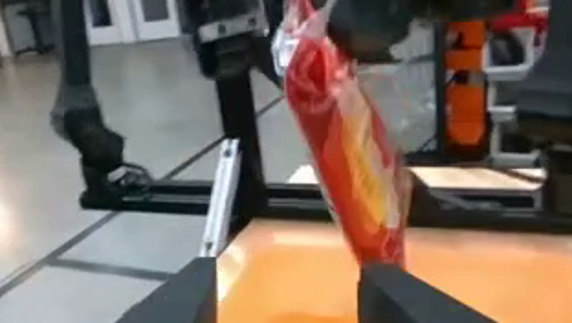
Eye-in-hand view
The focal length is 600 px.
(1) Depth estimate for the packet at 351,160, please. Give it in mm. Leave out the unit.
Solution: 223
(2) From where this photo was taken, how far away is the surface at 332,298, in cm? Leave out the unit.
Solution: 54.3
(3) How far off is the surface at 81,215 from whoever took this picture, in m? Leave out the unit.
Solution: 3.011
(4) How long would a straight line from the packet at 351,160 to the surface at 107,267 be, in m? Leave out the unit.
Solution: 2.426
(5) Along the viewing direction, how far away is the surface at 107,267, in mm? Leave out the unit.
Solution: 2469
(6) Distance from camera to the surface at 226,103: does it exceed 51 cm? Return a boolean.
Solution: true
